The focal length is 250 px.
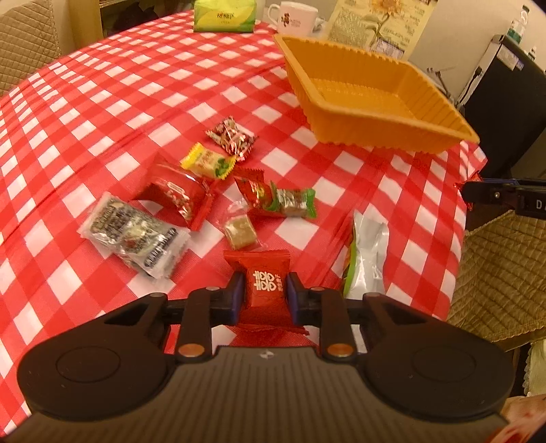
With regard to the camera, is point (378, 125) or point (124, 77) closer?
point (378, 125)

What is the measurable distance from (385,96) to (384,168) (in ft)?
0.697

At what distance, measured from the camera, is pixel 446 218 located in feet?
0.849

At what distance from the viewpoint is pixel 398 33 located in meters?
0.380

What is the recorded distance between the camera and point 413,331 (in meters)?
0.062

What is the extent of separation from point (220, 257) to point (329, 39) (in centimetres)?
53.4

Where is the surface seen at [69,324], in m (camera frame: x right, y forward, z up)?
(-0.152, 0.138, -0.084)

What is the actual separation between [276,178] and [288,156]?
35 millimetres

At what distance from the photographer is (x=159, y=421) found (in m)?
0.034

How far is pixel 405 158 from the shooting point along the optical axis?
298 millimetres

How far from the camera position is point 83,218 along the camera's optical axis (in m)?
0.185

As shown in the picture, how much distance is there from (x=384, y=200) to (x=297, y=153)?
0.346ft

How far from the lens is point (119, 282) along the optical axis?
166 mm

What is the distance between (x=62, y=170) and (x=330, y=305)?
0.939ft

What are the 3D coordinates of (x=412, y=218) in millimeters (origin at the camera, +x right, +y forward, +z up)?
(159, 245, -3)

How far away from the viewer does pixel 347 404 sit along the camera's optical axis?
0.041m

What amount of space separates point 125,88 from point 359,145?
33.6 centimetres

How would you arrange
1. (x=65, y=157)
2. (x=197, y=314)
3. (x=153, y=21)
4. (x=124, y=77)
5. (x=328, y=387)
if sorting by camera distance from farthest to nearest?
(x=153, y=21) > (x=124, y=77) > (x=65, y=157) > (x=197, y=314) > (x=328, y=387)

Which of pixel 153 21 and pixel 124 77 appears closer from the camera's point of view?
pixel 124 77

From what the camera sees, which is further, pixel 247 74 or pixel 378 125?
pixel 247 74

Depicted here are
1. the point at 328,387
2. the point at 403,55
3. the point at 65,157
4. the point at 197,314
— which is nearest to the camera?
the point at 328,387

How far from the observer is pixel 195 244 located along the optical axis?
0.195m

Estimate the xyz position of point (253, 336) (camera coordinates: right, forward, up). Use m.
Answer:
(-0.009, 0.163, -0.084)
